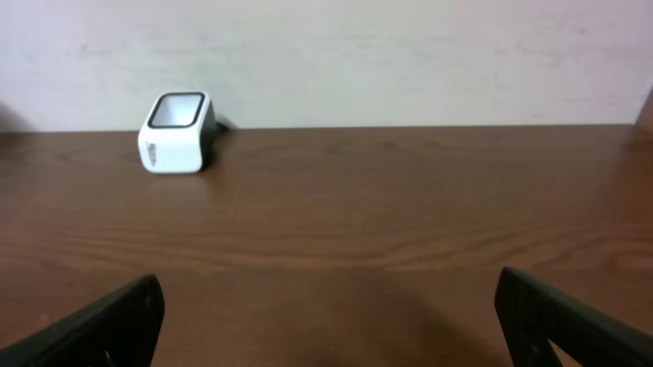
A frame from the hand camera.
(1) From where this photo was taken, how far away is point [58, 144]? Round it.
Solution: 59 cm.
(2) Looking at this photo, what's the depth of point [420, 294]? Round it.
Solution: 29 cm.
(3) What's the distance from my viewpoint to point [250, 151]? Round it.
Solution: 54 cm.
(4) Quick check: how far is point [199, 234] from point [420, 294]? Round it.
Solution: 24 cm.
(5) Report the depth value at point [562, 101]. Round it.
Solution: 58 cm.
